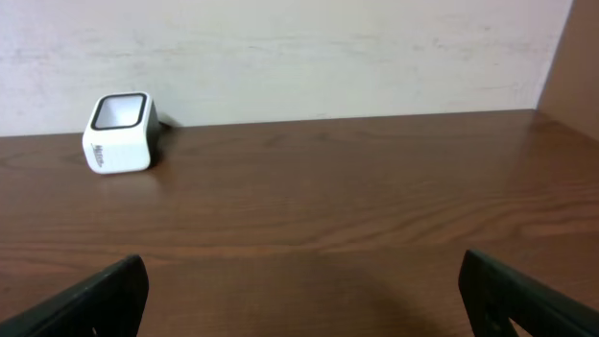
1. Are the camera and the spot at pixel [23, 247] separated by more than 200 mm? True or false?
true
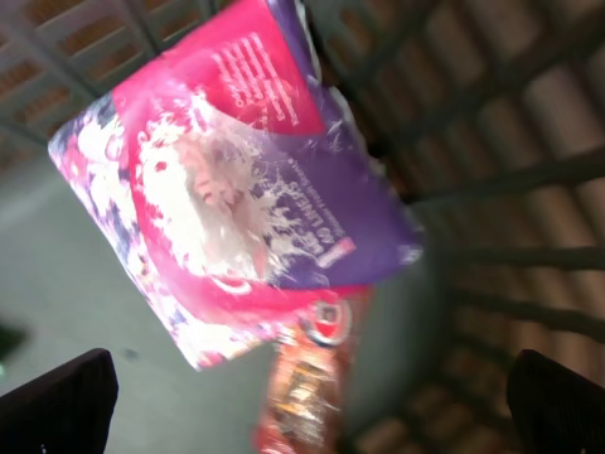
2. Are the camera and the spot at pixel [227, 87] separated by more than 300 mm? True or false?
false
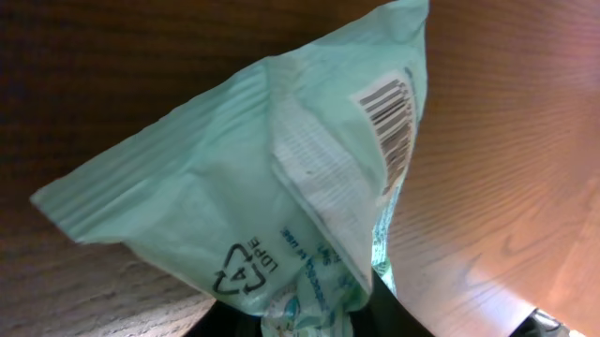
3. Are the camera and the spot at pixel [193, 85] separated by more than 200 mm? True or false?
false
